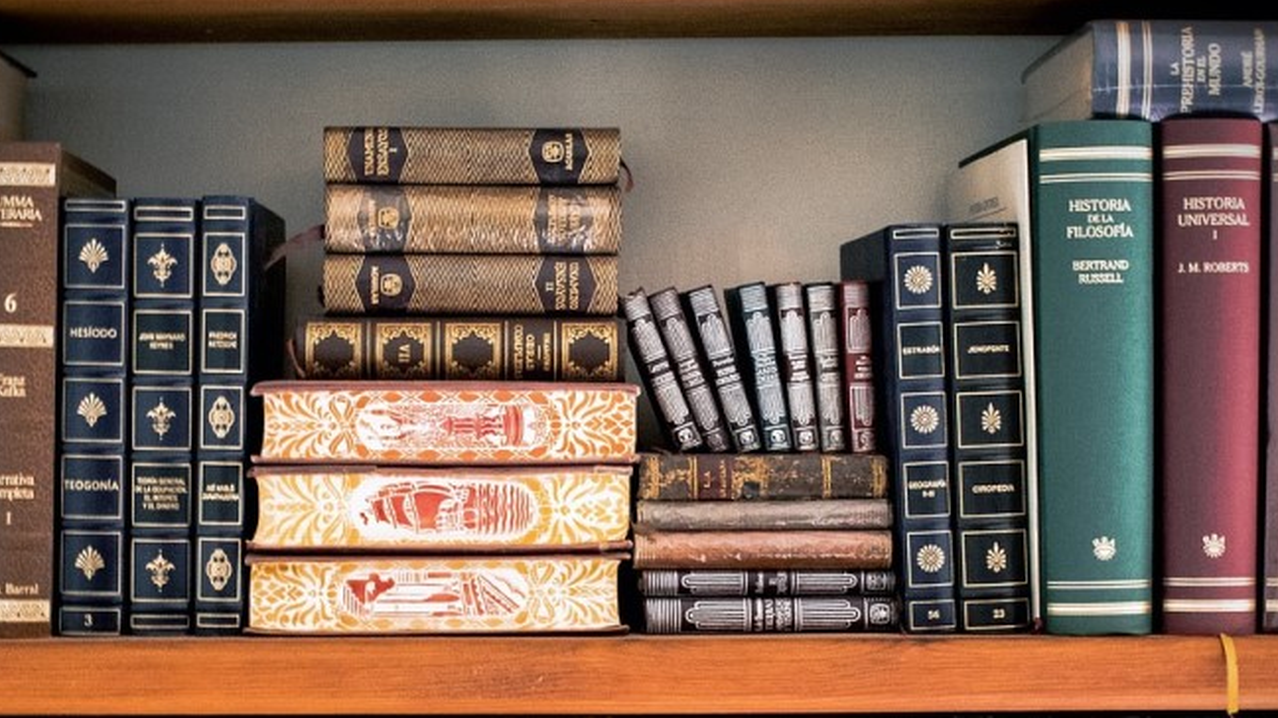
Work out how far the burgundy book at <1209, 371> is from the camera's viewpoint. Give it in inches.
27.9 in
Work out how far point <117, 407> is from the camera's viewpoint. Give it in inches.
28.7 in
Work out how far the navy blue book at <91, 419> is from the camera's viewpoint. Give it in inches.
28.6 in
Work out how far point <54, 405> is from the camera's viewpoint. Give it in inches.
28.5 in
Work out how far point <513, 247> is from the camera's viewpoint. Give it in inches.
29.4 in
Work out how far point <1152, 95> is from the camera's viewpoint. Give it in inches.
28.3 in
